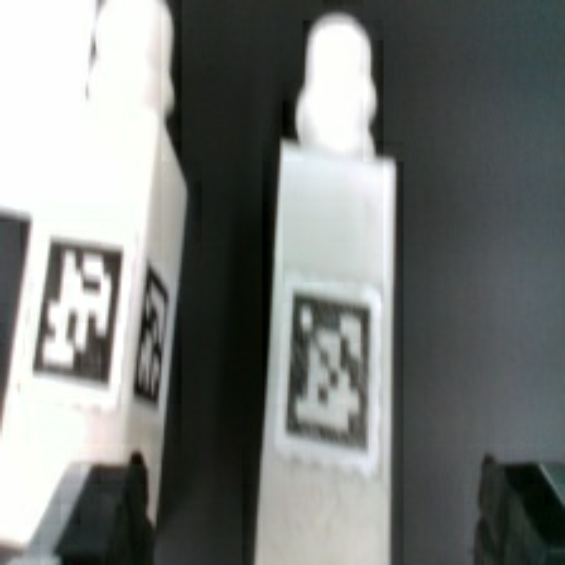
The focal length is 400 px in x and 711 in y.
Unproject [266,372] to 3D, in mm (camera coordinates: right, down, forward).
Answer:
(-6, 17, 126)

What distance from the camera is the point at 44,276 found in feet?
0.325

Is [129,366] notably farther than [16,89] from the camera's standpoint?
No

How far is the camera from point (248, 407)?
12.5 cm

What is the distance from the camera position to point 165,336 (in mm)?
119

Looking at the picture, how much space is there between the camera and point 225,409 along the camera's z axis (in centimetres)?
12.4

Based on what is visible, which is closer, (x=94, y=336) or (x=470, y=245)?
(x=94, y=336)

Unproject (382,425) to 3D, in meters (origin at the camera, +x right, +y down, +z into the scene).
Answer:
(0.022, 0.019, 0.094)

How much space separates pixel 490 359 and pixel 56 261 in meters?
0.126

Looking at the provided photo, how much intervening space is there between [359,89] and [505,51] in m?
0.066

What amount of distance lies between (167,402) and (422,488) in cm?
8.0

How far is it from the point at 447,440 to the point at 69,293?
0.110m

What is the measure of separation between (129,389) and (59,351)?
17 mm

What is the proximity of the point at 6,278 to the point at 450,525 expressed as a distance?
0.482 feet

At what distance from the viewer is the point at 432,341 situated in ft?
0.420

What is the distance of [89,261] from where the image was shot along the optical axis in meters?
0.099

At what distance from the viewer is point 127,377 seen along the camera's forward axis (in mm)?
97

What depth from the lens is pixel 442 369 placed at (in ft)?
0.417

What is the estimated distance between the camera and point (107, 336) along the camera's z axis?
97 mm

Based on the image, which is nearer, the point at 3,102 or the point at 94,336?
the point at 94,336

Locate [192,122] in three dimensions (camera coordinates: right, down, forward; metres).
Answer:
(-0.032, -0.030, 0.137)
